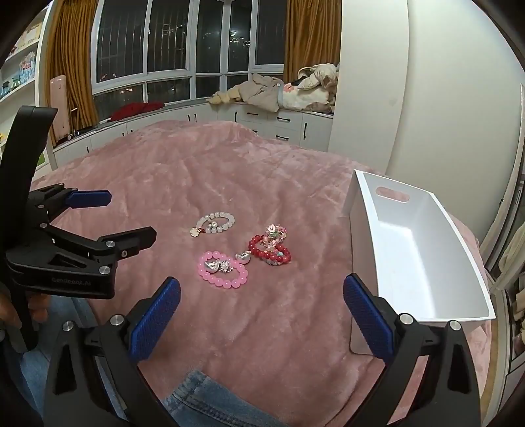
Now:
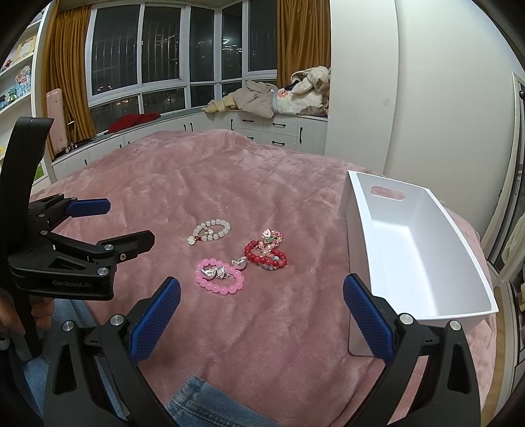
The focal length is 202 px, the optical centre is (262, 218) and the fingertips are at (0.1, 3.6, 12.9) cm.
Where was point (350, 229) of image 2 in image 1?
[354, 227]
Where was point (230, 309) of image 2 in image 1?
[232, 303]
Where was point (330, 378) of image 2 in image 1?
[330, 374]
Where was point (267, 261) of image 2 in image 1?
[271, 256]
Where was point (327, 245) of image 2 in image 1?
[331, 242]
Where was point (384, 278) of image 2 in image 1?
[388, 278]
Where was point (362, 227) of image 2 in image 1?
[369, 227]
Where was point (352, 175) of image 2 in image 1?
[359, 175]
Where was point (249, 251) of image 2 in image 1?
[253, 246]
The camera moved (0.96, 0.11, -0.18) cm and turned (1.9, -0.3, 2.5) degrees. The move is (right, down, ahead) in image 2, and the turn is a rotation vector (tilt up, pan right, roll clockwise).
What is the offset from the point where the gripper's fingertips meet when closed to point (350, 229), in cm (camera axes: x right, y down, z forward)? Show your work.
Match in image 1: (354, 227)
Lens distortion: small
Corrected for the turn = (354, 227) rotated by (-1.9, 0.3, -2.5) degrees = (356, 230)
Disparity in x = 356 - 350 = 6 px, too small to triangulate
Estimated depth ≈ 31.5 cm
Right of the camera ≈ 14.8 cm
Down from the camera ≈ 1.8 cm
Offset = (right, down, depth) - fingertips = (14.8, 1.8, 31.5) - (0.1, 3.6, 12.9) = (14.7, -1.8, 18.6) cm
Between the fingers? no
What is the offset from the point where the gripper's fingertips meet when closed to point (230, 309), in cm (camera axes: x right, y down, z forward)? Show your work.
Match in image 1: (232, 303)
Lens distortion: small
Corrected for the turn = (232, 303) rotated by (-1.9, 0.3, -2.5) degrees = (237, 312)
Disparity in x = 237 - 230 = 7 px, too small to triangulate
Estimated depth ≈ 23.7 cm
Right of the camera ≈ -4.1 cm
Down from the camera ≈ 11.6 cm
Offset = (right, down, depth) - fingertips = (-4.1, 11.6, 23.7) - (0.1, 3.6, 12.9) = (-4.2, 8.0, 10.8) cm
Between the fingers? no
